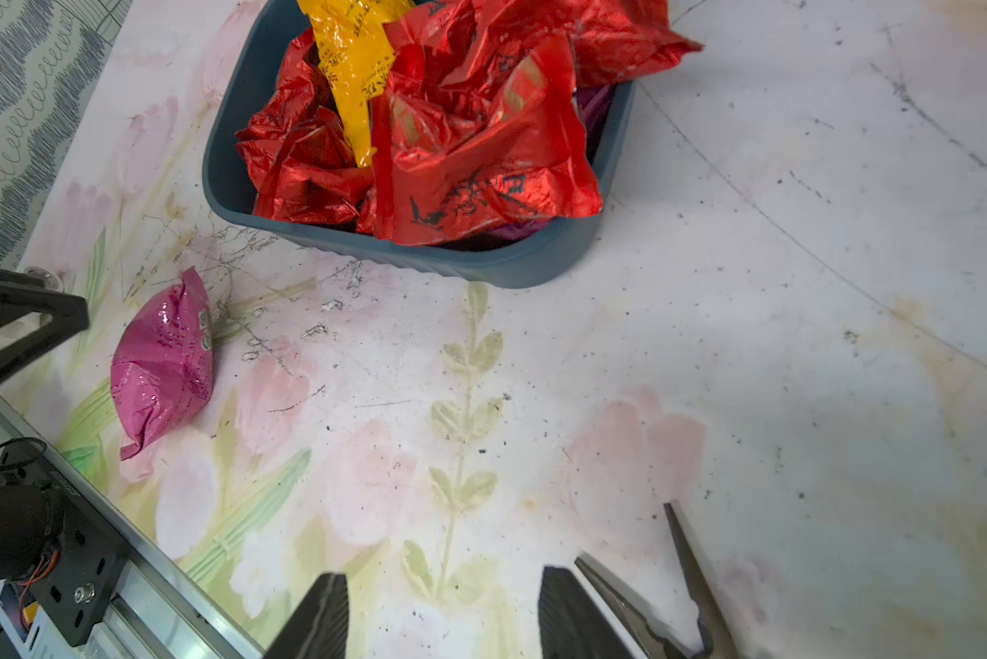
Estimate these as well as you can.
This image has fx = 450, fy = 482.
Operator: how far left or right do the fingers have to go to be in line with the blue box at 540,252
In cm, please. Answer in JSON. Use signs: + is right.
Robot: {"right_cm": 3.9}
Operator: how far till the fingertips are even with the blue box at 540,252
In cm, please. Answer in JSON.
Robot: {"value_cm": 11.3}
